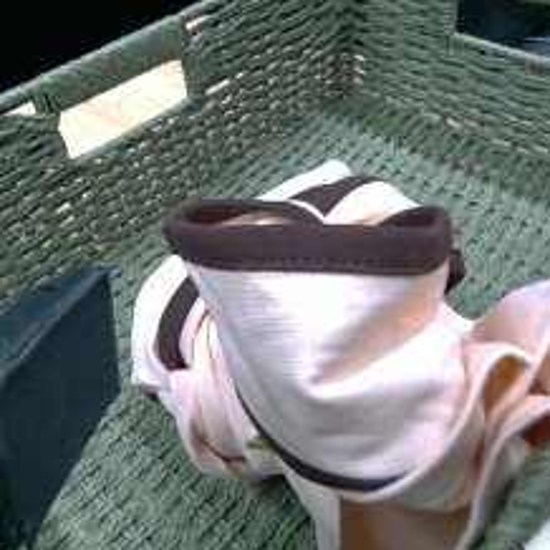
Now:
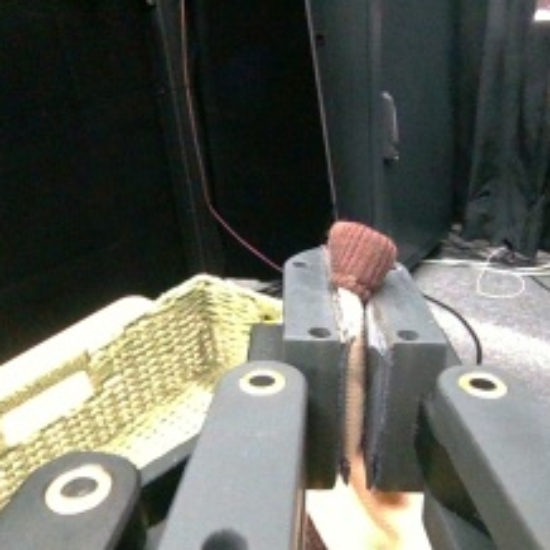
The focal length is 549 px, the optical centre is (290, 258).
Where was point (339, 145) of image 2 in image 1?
out of view
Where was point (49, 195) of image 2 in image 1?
out of view
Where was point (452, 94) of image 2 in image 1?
out of view
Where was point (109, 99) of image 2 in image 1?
out of view
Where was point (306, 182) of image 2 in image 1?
out of view
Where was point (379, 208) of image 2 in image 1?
out of view
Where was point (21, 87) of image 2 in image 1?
out of view
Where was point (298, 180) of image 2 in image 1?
out of view
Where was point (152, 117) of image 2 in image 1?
out of view
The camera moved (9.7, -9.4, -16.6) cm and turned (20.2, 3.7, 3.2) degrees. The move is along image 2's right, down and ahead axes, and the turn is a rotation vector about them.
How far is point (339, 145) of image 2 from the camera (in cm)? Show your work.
Match in image 1: out of view, so can't triangulate
Estimated depth ≈ 154.3 cm
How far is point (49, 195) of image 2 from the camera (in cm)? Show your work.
Match in image 1: out of view, so can't triangulate
Estimated depth ≈ 143.3 cm
